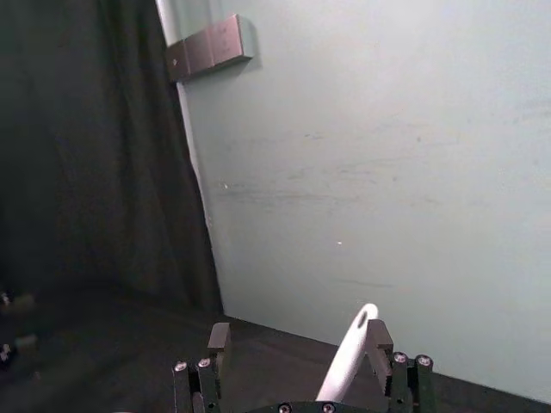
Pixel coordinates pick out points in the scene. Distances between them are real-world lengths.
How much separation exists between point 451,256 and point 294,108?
0.443 m

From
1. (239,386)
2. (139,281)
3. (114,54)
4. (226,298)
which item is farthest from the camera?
(226,298)

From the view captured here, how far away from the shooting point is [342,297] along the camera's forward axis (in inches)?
31.35

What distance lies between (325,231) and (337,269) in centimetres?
9.4

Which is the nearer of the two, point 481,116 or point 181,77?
point 481,116

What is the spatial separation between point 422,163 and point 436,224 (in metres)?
0.117

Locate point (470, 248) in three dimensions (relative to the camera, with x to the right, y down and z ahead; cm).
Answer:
(35.8, 7.5, 61.6)

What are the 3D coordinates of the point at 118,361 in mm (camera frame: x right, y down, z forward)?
(-225, 222, 483)

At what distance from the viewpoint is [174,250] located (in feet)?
3.222

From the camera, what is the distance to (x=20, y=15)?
0.733 m

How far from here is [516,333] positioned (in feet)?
1.993

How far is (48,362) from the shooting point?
508mm

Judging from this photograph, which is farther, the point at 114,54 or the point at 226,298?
the point at 226,298

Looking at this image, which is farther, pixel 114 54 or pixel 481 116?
pixel 114 54

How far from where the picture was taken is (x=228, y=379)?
16.44 inches

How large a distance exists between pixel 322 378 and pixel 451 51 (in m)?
0.545

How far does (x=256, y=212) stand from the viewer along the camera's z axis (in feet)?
2.918

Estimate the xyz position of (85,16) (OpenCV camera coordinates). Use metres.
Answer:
(-0.452, -0.456, 0.803)

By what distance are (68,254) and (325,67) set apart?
0.763 m

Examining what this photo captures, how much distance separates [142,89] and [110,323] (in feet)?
1.950

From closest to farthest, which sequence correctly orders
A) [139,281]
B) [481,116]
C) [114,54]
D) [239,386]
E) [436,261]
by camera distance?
[239,386], [481,116], [436,261], [114,54], [139,281]

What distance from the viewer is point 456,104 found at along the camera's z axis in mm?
575

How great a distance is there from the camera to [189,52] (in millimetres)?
843
